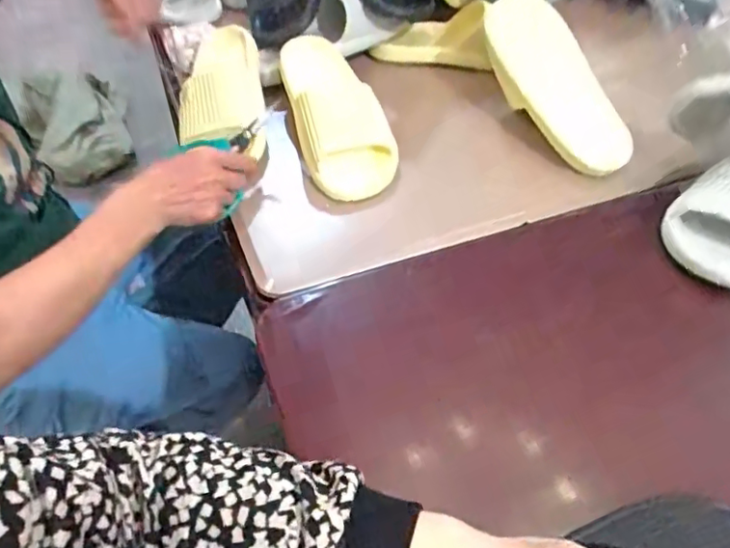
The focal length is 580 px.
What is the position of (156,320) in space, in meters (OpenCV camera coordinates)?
(-0.327, 0.073, 0.897)

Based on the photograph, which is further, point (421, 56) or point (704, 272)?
point (421, 56)

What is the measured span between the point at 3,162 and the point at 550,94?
0.662 m

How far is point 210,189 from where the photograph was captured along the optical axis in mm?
592

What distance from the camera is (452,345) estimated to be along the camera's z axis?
1.982 ft

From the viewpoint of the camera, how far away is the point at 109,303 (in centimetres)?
89.4

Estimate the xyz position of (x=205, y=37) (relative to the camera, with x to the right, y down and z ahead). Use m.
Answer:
(-0.226, -0.335, 0.819)

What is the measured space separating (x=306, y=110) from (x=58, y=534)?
0.489m

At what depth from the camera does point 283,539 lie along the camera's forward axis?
32.7 centimetres

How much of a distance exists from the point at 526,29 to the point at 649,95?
0.739 ft

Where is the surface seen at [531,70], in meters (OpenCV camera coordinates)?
(0.211, -0.257, 0.745)

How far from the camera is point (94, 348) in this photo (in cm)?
88.7

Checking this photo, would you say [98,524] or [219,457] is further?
[219,457]

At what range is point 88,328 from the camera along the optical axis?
889mm

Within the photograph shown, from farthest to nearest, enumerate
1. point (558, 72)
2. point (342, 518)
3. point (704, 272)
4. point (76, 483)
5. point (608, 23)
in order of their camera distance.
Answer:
point (608, 23) > point (558, 72) > point (704, 272) > point (342, 518) > point (76, 483)

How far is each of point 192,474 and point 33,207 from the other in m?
0.542

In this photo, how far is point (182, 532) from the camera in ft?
1.073

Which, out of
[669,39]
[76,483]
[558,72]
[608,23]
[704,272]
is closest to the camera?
[76,483]

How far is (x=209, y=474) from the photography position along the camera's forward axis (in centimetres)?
33.9

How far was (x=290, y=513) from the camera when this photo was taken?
0.333 meters

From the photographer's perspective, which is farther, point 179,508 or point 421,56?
point 421,56

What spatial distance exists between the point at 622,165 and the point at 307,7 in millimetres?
460

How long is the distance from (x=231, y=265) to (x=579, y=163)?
56.0 centimetres
